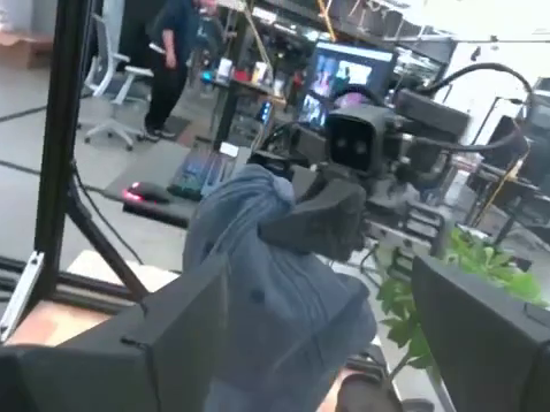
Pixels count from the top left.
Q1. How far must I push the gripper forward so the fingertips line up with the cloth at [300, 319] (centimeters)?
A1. 10.4 cm

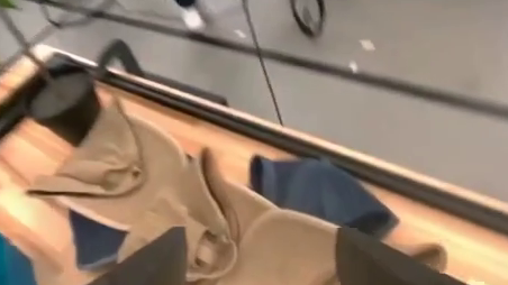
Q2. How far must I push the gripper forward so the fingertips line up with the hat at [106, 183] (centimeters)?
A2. 38.7 cm

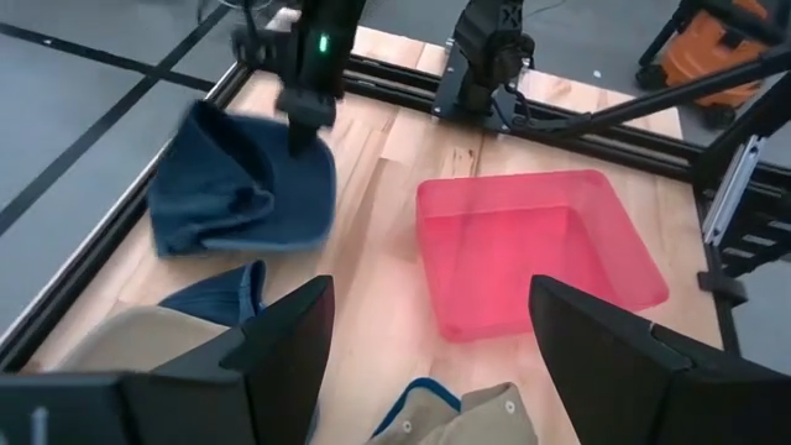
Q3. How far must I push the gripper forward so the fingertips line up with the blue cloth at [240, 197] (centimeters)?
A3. 37.4 cm

